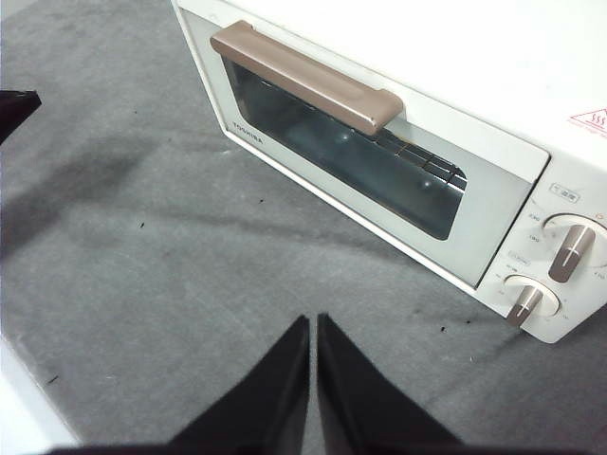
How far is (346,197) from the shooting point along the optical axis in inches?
15.23

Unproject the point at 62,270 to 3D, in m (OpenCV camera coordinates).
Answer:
(-0.246, 0.044, 0.425)

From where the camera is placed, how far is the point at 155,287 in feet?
1.33

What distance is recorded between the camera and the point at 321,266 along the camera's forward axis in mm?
403

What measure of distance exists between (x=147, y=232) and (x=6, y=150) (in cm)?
24.1

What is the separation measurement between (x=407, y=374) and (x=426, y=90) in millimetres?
226

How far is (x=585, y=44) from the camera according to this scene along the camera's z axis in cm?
22.6

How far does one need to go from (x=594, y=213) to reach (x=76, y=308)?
41.4 cm

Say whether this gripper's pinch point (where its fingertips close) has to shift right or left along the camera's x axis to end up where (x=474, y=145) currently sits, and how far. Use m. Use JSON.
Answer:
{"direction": "right", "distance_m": 0.086}

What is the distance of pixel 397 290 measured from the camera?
1.258ft

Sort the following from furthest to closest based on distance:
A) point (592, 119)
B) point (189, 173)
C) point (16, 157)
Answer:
point (16, 157), point (189, 173), point (592, 119)

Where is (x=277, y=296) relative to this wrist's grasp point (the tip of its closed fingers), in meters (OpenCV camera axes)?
(-0.032, 0.035, 0.268)

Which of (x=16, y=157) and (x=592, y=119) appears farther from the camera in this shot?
(x=16, y=157)

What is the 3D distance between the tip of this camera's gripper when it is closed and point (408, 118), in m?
0.17

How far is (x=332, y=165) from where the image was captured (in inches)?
14.70

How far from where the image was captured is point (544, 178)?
21.3cm

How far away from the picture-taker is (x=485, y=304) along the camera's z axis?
341 mm

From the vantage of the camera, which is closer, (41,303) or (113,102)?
(41,303)

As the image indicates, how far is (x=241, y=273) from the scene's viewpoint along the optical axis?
1.334 feet

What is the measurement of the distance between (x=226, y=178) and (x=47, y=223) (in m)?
0.19

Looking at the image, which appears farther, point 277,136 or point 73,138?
point 73,138

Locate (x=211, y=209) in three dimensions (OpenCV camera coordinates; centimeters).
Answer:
(-10.4, -1.8, 45.0)

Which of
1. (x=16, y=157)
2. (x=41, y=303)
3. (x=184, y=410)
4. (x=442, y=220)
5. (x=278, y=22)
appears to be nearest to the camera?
(x=278, y=22)

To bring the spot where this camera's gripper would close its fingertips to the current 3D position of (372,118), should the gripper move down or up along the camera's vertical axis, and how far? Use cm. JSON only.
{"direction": "up", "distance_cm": 8.9}

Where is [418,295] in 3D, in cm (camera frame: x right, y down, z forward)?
(9.5, 6.1, 37.9)

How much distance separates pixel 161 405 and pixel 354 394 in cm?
32.1
